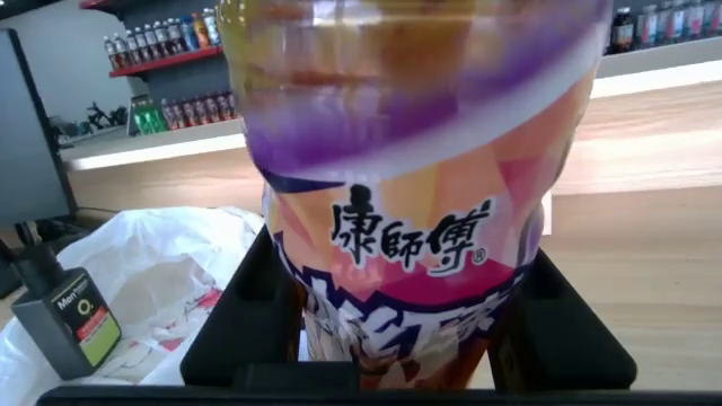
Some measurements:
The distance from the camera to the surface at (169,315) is 43cm.
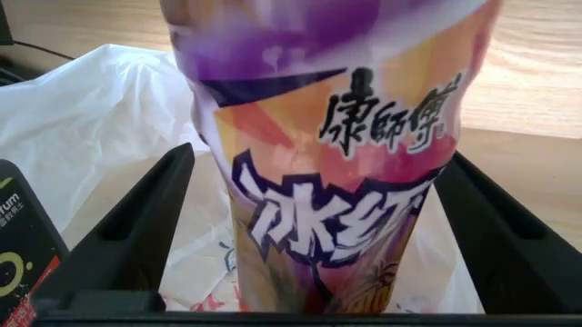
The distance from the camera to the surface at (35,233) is 14cm.
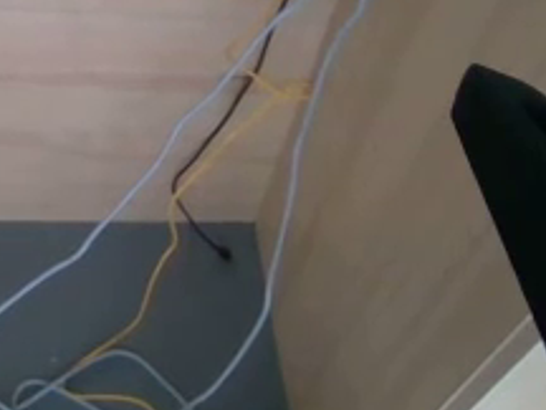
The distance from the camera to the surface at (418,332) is 88cm.
